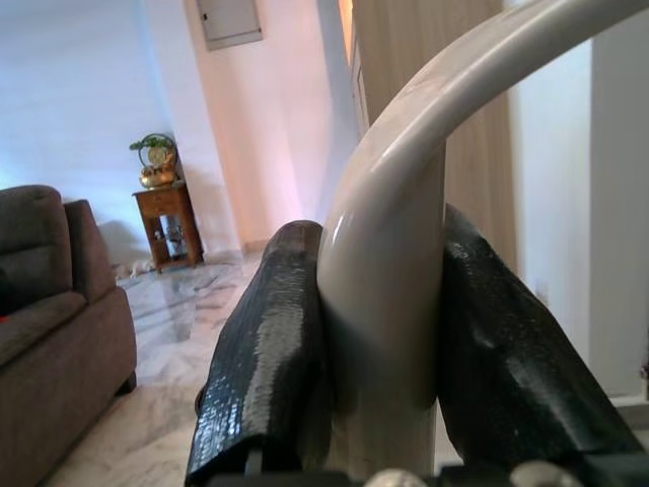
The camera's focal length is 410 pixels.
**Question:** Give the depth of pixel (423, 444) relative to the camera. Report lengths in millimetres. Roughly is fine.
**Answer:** That's 78 millimetres.

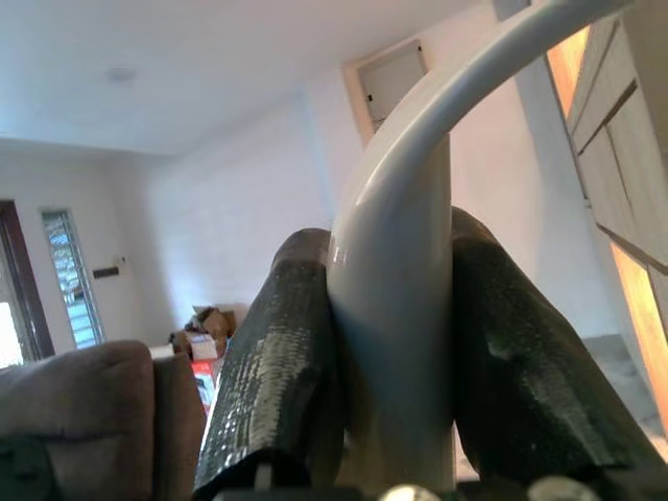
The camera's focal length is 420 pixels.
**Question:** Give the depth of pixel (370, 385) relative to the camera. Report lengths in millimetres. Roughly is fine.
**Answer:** That's 70 millimetres.

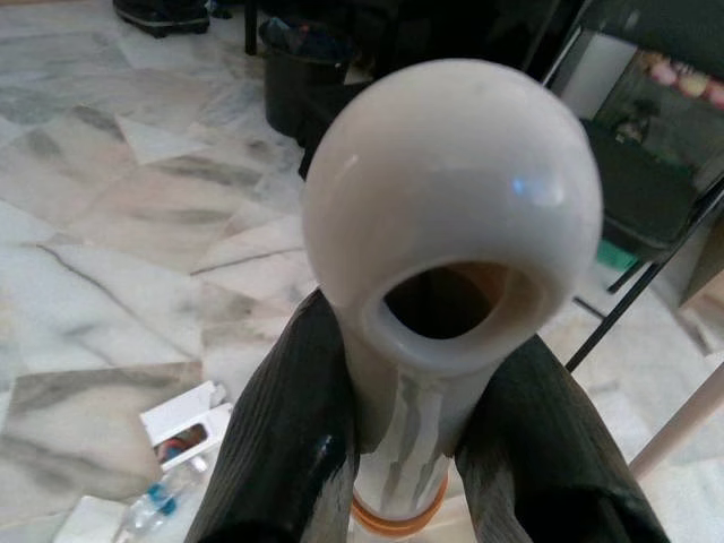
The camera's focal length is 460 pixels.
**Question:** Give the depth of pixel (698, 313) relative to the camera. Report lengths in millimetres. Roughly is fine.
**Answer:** That's 1315 millimetres.

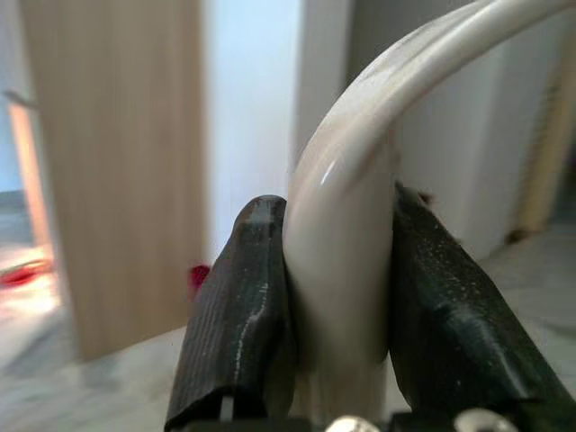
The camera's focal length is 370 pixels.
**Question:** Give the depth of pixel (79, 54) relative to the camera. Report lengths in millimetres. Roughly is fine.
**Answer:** That's 905 millimetres.

